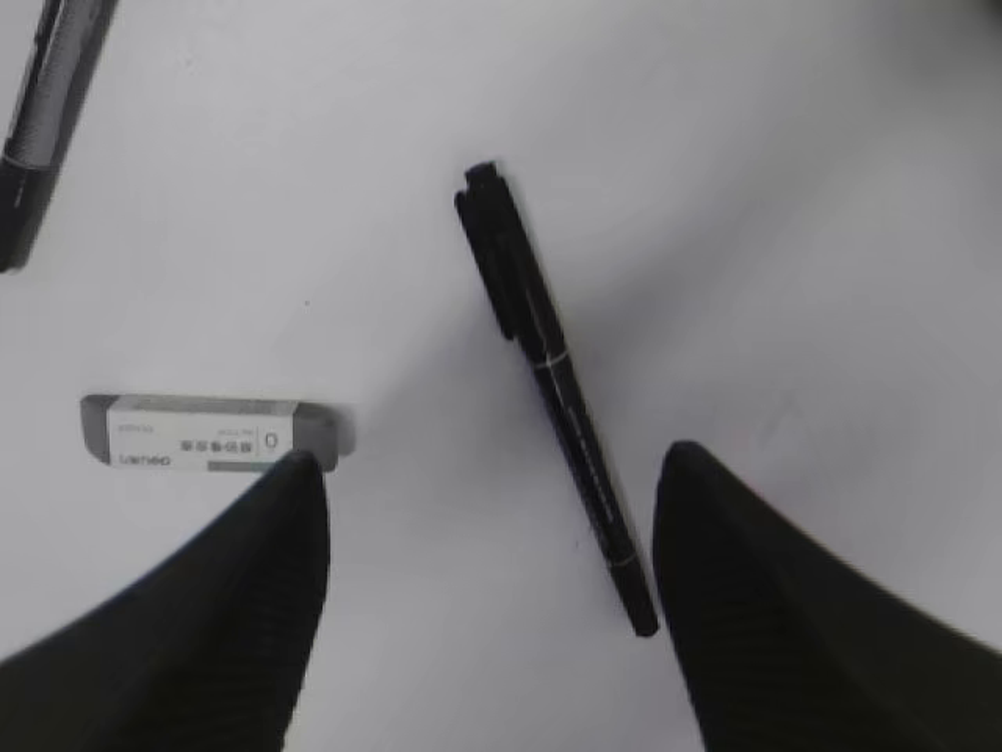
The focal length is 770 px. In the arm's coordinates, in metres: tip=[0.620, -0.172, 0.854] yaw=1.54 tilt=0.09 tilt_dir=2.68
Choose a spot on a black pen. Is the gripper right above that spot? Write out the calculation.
Black pen: at (498, 242)
Where the gripper would land: (479, 341)
Gap right in the image ≈ 0.004 m
Gap up in the image ≈ 0.027 m
Image right, in the arm's axes = (cos(yaw), sin(yaw)) = (cos(1.54), sin(1.54)) = (0.031, 1.000)
Image up, in the arm's axes = (-sin(yaw), cos(yaw)) = (-1.000, 0.031)
Move = gap right * image right + gap up * image up = 0.004 * (0.031, 1.000) + 0.027 * (-1.000, 0.031) = (-0.027, 0.005) m
Target = tip + move = (0.620, -0.172) + (-0.027, 0.005) = (0.593, -0.167) m
Length of the move = sqrt((-0.027)^2 + 0.005^2) = 0.027 m
Lined up (within 0.02 m)? 0.027 >= 0.02, so no
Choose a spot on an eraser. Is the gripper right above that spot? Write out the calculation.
Eraser: at (210, 434)
Where the gripper would land: (479, 341)
Gap right in the image ≈ -0.066 m
Gap up in the image ≈ -0.020 m
Image right, in the arm's axes = (cos(yaw), sin(yaw)) = (cos(1.54), sin(1.54)) = (0.031, 1.000)
Image up, in the arm's axes = (-sin(yaw), cos(yaw)) = (-1.000, 0.031)
Move = gap right * image right + gap up * image up = -0.066 * (0.031, 1.000) + (-0.020) * (-1.000, 0.031) = (0.018, -0.067) m
Target = tip + move = (0.620, -0.172) + (0.018, -0.067) = (0.638, -0.239) m
Length of the move = sqrt(0.018^2 + (-0.067)^2) = 0.069 m
Lined up (within 0.02 m)? 0.069 >= 0.02, so no
